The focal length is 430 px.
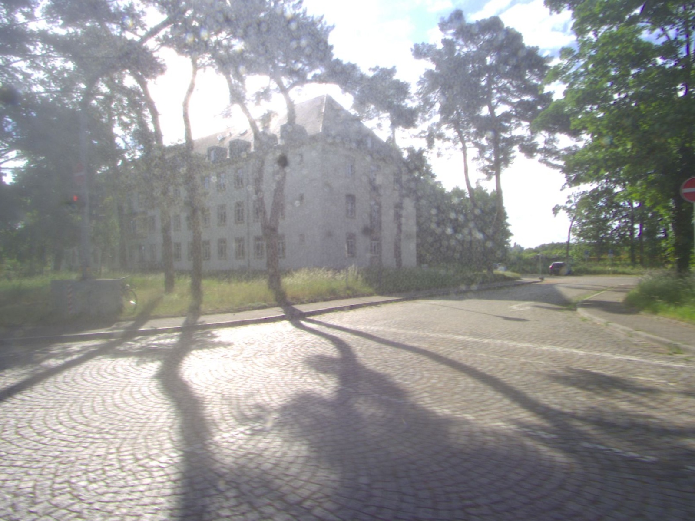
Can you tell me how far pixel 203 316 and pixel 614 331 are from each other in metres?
10.6

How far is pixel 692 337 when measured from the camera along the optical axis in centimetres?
861

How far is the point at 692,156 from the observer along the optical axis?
14282 mm

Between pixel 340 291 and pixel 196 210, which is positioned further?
pixel 340 291

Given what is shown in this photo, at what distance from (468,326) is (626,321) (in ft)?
13.4

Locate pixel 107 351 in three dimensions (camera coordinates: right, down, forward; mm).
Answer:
(-4231, 1553, 7346)

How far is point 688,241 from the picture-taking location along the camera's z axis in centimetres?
1480

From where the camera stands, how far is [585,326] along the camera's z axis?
10.7 m

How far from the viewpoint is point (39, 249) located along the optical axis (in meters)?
43.6

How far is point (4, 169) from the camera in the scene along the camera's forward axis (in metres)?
16.7

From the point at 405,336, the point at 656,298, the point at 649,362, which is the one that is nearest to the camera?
the point at 649,362

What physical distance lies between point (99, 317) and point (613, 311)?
48.6ft

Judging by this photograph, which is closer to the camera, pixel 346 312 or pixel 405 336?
pixel 405 336

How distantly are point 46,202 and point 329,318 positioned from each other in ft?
40.8

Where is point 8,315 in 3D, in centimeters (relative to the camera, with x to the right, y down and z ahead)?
(-870, 136, 1059)

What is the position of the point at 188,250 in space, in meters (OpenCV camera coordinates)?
(-18.75, -1.09, 49.49)

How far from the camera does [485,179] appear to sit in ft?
131

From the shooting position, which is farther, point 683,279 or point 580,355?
point 683,279

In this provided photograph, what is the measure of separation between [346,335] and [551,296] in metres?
14.6

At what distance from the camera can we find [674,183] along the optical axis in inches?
554

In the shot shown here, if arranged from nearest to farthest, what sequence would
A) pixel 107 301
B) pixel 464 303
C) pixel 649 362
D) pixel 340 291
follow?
pixel 649 362
pixel 107 301
pixel 464 303
pixel 340 291

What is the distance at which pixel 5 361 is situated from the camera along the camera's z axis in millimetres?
6566

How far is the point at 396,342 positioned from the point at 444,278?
1923 cm
